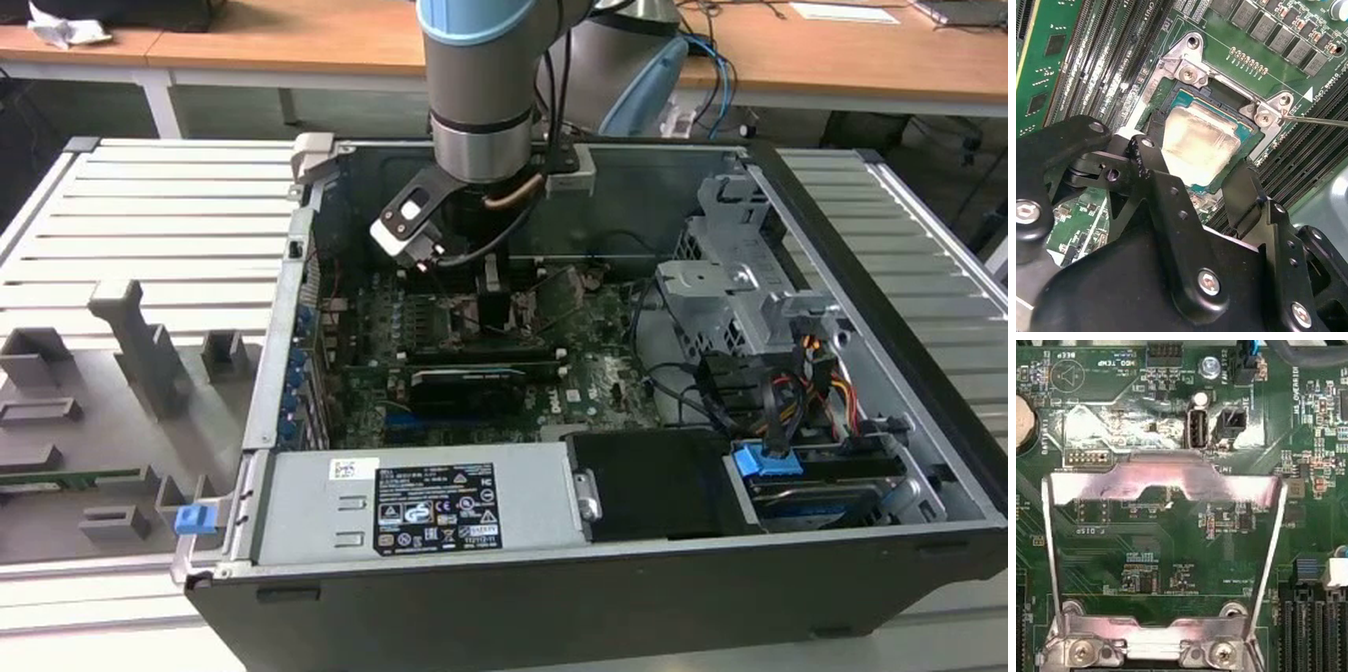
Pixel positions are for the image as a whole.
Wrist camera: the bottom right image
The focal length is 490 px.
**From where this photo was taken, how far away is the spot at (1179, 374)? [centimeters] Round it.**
roughly 18 centimeters

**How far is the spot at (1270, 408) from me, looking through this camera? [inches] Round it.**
roughly 7 inches

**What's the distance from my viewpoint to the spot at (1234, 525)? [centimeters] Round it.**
roughly 17 centimeters

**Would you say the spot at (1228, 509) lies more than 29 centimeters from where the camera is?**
no

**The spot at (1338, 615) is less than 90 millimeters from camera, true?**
no

